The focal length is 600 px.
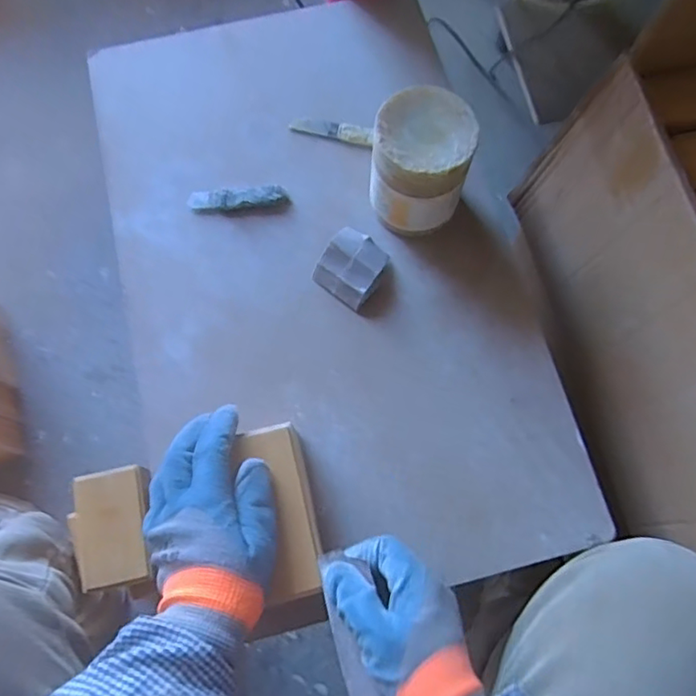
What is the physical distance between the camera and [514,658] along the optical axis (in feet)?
1.500

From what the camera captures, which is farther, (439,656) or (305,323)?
(305,323)

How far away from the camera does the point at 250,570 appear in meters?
0.389

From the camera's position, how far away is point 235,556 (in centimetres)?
38.6

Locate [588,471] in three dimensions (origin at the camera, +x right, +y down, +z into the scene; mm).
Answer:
(203, 105, 506)

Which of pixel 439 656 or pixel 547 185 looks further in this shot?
pixel 547 185

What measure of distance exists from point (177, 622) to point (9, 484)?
25.03 inches

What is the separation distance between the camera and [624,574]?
397 mm

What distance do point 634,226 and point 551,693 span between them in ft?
1.164

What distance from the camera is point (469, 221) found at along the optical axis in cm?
59.1

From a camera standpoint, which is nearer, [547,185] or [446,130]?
[446,130]

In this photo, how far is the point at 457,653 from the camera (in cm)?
37.6

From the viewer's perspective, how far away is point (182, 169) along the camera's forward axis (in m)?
0.580

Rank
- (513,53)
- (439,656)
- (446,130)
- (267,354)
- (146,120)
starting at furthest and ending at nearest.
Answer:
(513,53)
(146,120)
(267,354)
(446,130)
(439,656)

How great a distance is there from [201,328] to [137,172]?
16.8cm

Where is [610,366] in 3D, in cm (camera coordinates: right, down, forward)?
(24.0, 1.7, 54.9)

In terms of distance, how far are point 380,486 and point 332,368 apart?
0.361ft

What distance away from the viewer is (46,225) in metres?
0.954

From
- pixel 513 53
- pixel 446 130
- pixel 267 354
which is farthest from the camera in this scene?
pixel 513 53

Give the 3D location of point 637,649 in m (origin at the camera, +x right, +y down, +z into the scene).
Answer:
(0.182, 0.189, 0.374)

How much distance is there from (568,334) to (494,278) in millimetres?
99

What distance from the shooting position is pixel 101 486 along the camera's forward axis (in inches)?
25.87

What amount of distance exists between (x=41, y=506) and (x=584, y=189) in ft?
2.681
